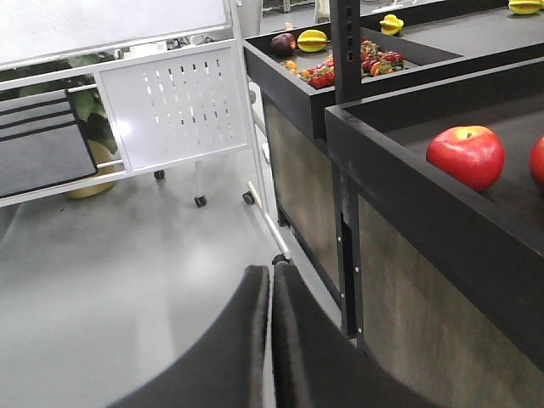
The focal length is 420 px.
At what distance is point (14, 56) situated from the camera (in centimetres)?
122.7

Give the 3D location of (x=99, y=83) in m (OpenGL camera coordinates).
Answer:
(-0.531, 0.334, -1.323)

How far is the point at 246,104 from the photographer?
1.465 metres

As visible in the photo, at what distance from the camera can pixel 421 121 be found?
32.25 inches

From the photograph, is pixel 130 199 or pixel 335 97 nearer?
pixel 335 97

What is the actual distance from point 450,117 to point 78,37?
41.53 inches

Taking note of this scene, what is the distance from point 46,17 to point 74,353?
39.51 inches

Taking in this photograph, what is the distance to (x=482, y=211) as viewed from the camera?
0.422 m

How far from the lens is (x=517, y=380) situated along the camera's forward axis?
51.5 centimetres

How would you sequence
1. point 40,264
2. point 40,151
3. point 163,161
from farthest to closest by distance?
point 40,264
point 163,161
point 40,151

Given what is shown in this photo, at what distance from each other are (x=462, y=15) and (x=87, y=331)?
1.794m

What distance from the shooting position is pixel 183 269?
1.612 meters

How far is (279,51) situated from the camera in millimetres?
1453

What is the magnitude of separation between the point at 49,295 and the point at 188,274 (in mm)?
519

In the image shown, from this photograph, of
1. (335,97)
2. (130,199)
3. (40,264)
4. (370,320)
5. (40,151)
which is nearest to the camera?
(335,97)

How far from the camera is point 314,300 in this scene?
3.78 inches

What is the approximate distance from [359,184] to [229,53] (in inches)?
33.80

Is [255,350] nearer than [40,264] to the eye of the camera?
Yes

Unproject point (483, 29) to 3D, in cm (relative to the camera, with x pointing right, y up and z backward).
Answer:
(71.0, 53.9, -141.2)

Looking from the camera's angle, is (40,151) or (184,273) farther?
(184,273)

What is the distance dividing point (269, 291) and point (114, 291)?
1598mm

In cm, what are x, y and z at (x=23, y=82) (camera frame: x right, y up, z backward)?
(-72.5, 32.0, -124.8)

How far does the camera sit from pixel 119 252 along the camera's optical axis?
1.771 m
